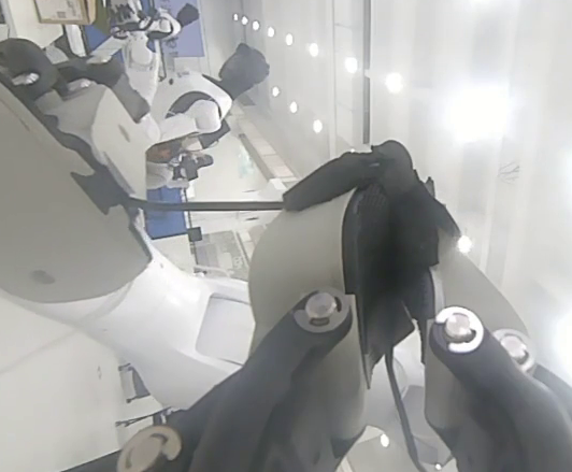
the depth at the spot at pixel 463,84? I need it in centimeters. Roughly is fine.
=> 477cm
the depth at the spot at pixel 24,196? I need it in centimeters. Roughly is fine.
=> 12cm
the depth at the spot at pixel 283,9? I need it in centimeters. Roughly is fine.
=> 701cm
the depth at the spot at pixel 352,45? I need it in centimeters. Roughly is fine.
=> 612cm
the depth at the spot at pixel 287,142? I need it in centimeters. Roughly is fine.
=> 775cm
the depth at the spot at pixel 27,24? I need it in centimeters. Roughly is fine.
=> 186cm
